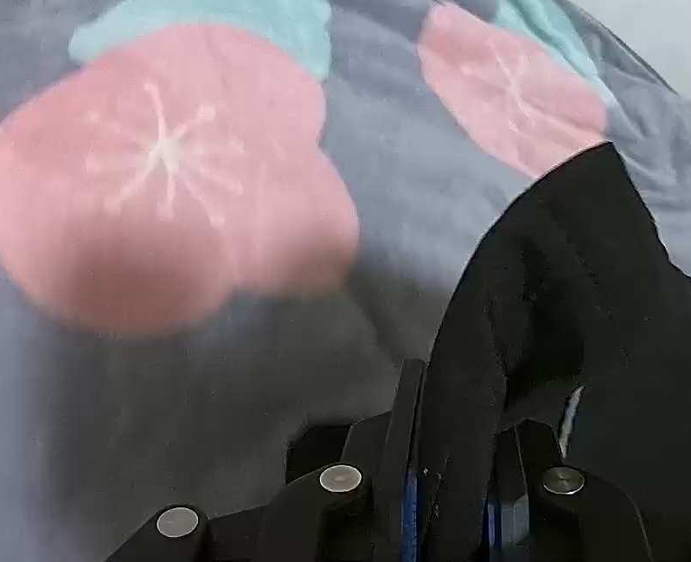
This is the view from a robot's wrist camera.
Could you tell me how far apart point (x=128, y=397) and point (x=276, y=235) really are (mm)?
about 127 millimeters
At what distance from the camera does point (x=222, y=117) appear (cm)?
about 33.0 centimeters
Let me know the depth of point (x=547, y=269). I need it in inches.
about 4.8 inches
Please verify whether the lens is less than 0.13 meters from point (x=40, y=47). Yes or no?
no
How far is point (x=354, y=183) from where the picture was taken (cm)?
about 34.9 centimeters
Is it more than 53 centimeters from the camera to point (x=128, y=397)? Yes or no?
no
